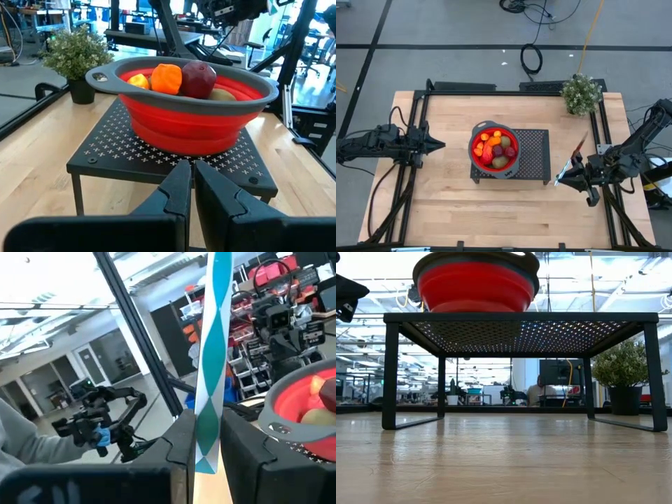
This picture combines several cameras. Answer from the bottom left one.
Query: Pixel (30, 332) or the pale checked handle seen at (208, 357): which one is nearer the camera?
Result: The pale checked handle seen at (208, 357)
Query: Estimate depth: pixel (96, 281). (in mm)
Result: 4725 millimeters
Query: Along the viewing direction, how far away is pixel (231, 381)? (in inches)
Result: 94.4 inches
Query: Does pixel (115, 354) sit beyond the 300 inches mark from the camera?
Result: No
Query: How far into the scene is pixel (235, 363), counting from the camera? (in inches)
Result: 87.5 inches
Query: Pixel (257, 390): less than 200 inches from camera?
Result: Yes
